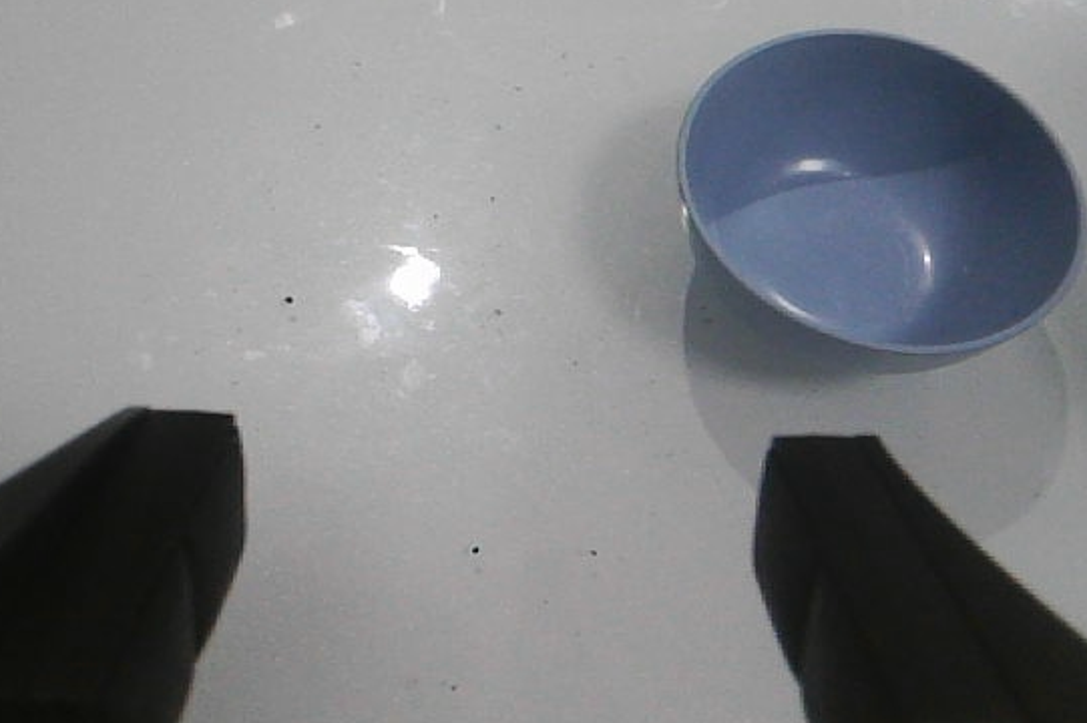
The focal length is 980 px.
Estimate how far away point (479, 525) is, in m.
0.323
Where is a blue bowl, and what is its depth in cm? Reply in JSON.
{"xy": [871, 183], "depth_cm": 39.2}
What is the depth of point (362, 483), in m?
0.330
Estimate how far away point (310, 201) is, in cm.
39.0
